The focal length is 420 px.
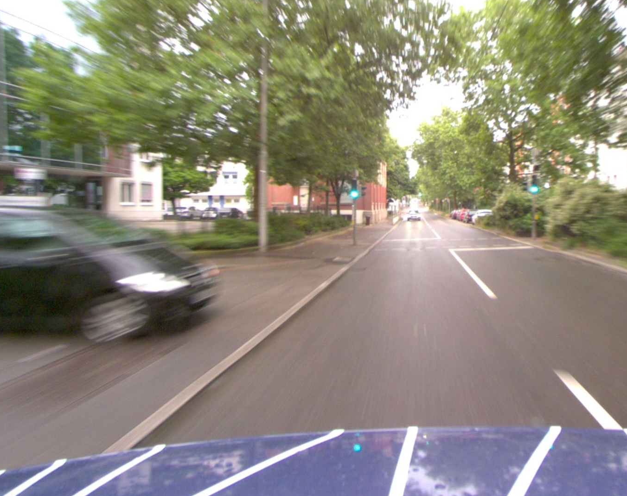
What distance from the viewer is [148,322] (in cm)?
551

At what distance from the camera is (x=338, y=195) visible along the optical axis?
36.9m

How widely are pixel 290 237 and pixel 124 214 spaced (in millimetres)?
18598

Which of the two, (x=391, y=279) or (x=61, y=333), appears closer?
(x=61, y=333)

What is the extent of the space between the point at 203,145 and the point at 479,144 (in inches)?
851

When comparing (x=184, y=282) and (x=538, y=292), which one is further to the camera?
(x=538, y=292)

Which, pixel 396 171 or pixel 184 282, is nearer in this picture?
pixel 184 282

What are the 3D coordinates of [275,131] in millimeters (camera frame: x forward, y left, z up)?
(18326, 1417, 4902)

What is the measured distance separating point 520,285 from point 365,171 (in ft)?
92.2

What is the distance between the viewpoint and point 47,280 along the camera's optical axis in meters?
5.65

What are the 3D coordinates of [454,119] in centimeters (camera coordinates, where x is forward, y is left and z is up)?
(6352, -2266, 2053)

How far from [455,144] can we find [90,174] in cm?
4896

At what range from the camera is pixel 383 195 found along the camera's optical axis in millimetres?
58204

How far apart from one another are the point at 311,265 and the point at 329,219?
16.4 metres

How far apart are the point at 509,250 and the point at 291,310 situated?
10682mm

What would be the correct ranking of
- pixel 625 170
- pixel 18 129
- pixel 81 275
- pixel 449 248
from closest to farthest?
pixel 81 275 < pixel 449 248 < pixel 625 170 < pixel 18 129

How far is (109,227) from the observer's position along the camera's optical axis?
280 inches

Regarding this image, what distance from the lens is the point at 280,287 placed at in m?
9.85

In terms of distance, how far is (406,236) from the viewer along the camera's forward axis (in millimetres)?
25851

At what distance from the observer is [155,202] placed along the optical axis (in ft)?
121

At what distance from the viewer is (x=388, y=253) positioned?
646 inches

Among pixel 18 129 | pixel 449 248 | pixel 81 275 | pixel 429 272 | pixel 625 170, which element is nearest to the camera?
pixel 81 275

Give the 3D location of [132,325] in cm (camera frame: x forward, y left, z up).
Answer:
(549, 193, -85)
